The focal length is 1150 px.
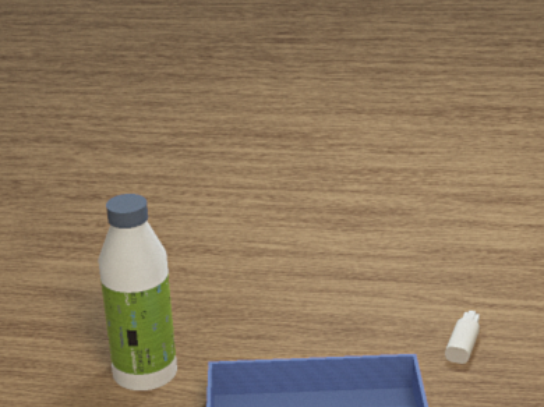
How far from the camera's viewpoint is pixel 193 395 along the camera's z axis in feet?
2.879

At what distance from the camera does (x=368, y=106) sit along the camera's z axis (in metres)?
1.351

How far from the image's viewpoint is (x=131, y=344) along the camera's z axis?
0.865 m

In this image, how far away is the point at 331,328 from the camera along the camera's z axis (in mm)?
951

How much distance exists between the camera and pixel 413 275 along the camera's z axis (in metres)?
1.019

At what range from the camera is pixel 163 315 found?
865mm

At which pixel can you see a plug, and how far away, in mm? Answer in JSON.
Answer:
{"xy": [463, 338], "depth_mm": 907}

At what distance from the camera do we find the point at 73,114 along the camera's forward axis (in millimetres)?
1365
